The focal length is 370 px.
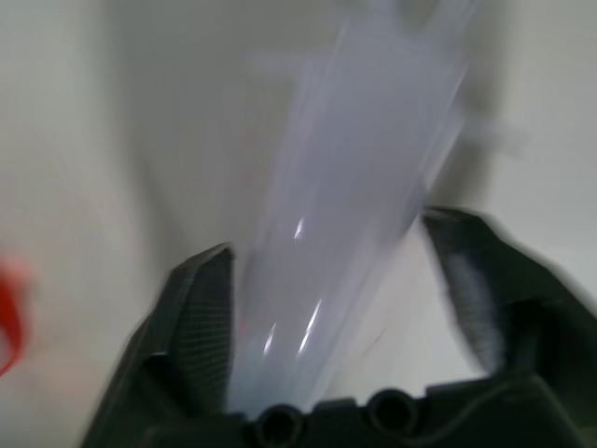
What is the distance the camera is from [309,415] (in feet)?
0.20

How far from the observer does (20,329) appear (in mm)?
188

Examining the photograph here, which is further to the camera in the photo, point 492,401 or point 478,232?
point 478,232

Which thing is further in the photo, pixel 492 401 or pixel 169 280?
pixel 169 280

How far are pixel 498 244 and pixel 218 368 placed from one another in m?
0.07

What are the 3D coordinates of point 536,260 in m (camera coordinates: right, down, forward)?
(0.048, 0.007, 0.072)

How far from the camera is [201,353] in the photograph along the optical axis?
73 mm

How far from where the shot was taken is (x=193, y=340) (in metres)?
0.07

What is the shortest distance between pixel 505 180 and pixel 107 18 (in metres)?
0.12

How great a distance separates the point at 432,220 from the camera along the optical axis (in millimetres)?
90

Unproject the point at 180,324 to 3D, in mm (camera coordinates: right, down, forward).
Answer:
(-22, 19, 70)

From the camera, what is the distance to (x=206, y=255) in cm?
9.2

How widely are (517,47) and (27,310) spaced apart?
226mm

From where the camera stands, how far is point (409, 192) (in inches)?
3.69

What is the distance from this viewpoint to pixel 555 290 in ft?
0.22

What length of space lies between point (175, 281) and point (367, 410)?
46mm

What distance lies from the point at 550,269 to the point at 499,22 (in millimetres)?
56

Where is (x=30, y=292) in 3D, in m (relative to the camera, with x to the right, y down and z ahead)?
(-0.128, 0.033, 0.176)

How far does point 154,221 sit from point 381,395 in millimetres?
99

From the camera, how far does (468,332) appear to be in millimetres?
81
